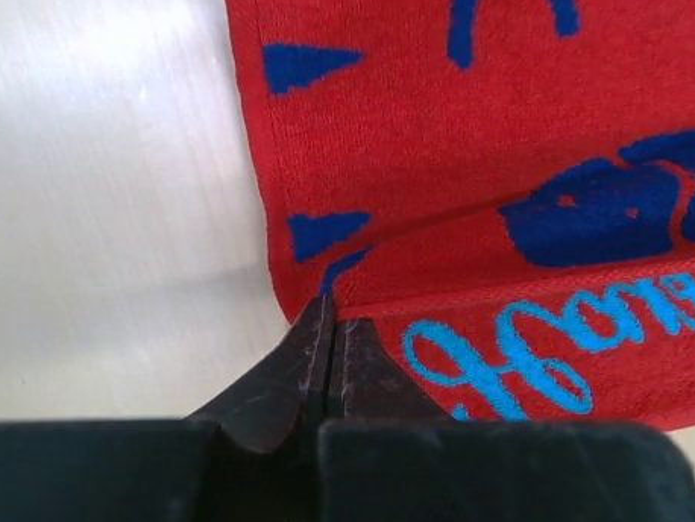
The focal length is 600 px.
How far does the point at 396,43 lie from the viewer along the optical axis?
0.556 feet

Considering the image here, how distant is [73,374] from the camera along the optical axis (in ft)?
0.648

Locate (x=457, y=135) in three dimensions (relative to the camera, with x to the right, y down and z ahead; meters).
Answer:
(0.034, -0.038, 0.180)

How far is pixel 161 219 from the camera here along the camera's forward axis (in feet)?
0.606

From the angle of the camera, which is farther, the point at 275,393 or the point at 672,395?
the point at 672,395

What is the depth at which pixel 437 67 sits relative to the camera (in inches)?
6.83

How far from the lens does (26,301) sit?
0.619 ft

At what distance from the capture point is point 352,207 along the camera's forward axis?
18.5 centimetres

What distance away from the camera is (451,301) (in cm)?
19.1

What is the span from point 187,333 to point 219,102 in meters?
0.075

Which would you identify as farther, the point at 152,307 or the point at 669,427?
the point at 669,427

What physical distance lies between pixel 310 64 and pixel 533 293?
10.2 cm

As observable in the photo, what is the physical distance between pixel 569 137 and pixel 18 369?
193 millimetres

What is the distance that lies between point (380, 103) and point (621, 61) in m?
0.076

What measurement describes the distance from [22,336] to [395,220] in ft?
0.411

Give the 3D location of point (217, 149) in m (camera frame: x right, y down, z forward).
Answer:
(-0.039, -0.034, 0.180)

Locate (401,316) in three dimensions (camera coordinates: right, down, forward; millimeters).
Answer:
(18, 18, 198)

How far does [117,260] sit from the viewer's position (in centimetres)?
18.7

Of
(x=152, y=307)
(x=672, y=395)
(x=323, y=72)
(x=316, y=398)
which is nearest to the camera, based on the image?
(x=316, y=398)

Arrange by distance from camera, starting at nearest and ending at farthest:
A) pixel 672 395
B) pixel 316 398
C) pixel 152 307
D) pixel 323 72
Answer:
1. pixel 316 398
2. pixel 323 72
3. pixel 152 307
4. pixel 672 395

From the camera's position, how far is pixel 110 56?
0.555ft

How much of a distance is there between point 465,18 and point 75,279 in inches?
5.64

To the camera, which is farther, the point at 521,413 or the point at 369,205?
the point at 521,413
